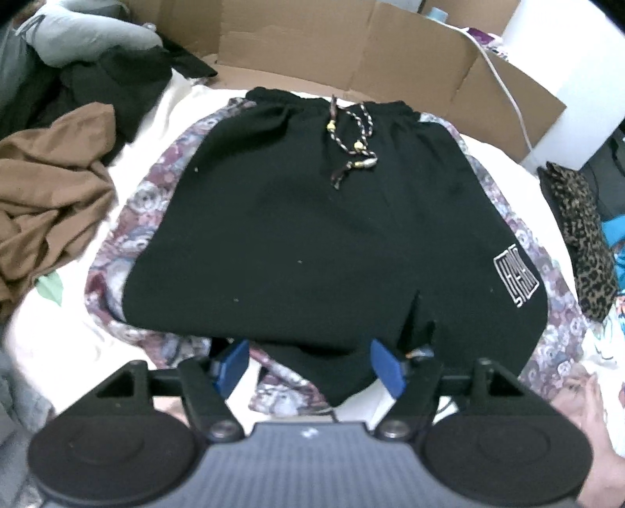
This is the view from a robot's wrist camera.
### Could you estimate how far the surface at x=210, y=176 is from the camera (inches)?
11.4 in.

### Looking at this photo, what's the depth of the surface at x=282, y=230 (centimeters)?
28.2 cm.

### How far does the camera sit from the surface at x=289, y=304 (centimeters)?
22.9 cm.

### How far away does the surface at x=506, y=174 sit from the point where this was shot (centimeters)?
47.9 cm.

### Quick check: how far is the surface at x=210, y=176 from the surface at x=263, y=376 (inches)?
8.5 in.

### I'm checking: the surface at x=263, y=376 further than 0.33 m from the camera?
No.

